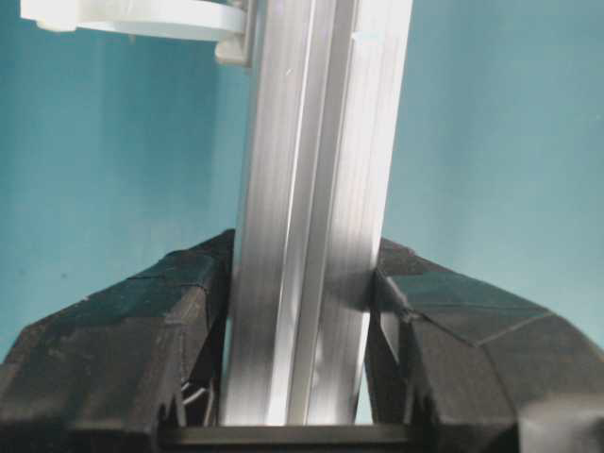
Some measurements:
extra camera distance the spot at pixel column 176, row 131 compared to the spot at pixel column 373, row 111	16.5 cm
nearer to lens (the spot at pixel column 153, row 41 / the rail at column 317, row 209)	the rail at column 317, row 209
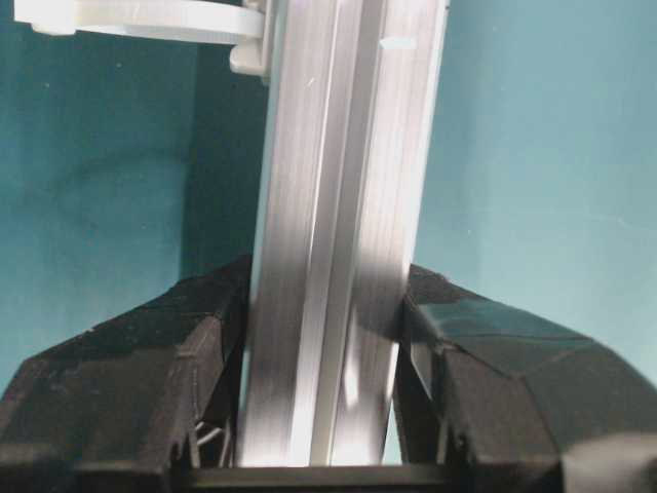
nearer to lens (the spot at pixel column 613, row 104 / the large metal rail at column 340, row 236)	the large metal rail at column 340, row 236
